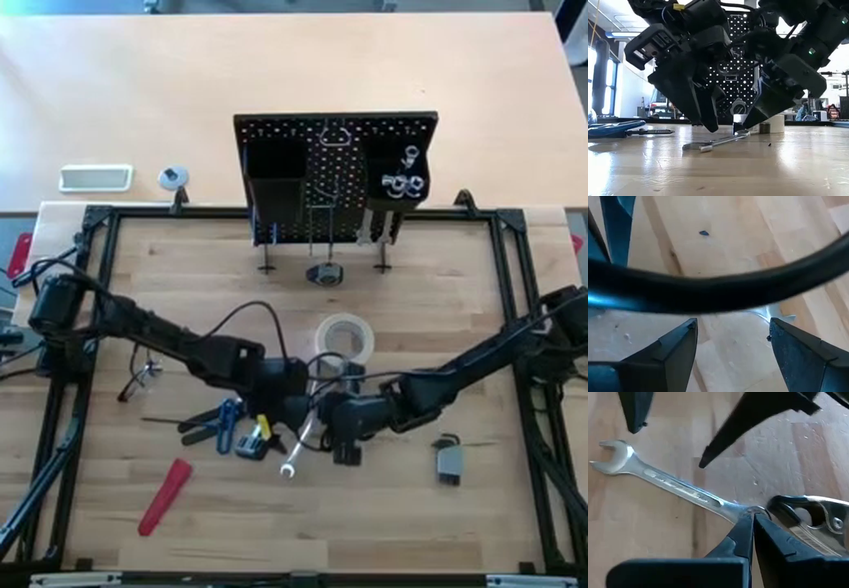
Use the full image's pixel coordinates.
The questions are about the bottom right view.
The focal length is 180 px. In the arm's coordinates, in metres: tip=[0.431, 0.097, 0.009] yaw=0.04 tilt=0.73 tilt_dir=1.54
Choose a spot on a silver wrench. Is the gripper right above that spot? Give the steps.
Silver wrench: pixel (668, 481)
Spot straight below the gripper: (750, 525)
Offset right in the picture ≈ -0.061 m
Offset up in the picture ≈ 0.031 m
Picture right, in the arm's axes = (cos(yaw), sin(yaw)) = (cos(0.04), sin(0.04)) = (0.999, 0.040)
Picture up, in the arm's axes = (-sin(yaw), cos(yaw)) = (-0.040, 0.999)
Move = offset right × picture right + offset up × picture up = -0.061 × (0.999, 0.040) + 0.031 × (-0.040, 0.999) = (-0.062, 0.029) m
Goal = tip + move = (0.431, 0.097) + (-0.062, 0.029) = (0.369, 0.126) m
Distance to move = √((-0.062)² + 0.029²) = 0.068 m
Lined up (within 0.02 m)? 0.068 ≥ 0.02, so no
